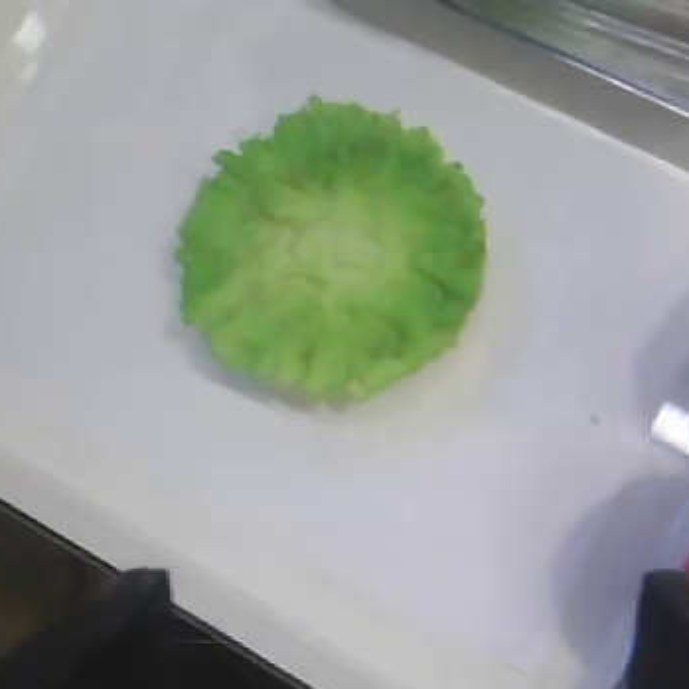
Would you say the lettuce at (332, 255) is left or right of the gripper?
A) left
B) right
A
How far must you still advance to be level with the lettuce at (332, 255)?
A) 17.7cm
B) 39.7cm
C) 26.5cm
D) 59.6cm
C
